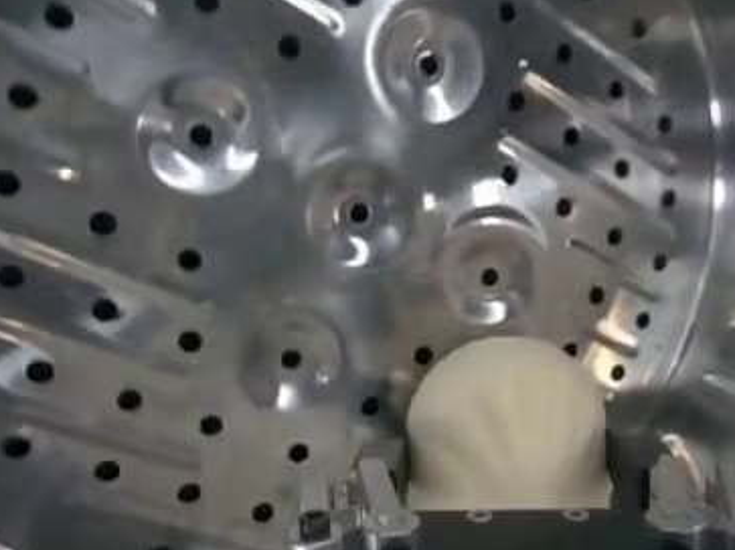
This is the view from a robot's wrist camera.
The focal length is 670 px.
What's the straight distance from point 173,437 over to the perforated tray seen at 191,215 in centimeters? 6.9 centimeters
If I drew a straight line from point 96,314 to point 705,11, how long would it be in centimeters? 22.1 centimeters
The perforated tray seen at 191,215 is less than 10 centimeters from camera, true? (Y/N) N
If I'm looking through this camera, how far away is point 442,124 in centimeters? 21.5 centimeters
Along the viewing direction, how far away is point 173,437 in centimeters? 21.6 centimeters
